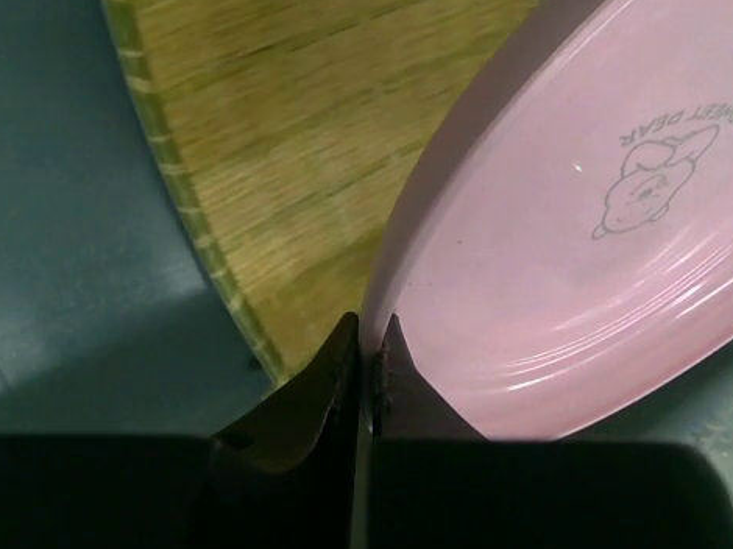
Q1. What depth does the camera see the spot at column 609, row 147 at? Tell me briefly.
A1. Estimated at 13.8 cm.

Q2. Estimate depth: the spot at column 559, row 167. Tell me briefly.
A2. I'd estimate 13.4 cm.

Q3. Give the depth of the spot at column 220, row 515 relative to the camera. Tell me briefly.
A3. Approximately 3.8 cm.

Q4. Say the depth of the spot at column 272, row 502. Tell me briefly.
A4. About 4.7 cm.

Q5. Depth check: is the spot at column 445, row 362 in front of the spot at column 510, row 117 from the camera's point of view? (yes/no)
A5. no

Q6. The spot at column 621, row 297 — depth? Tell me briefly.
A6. About 20.2 cm from the camera.

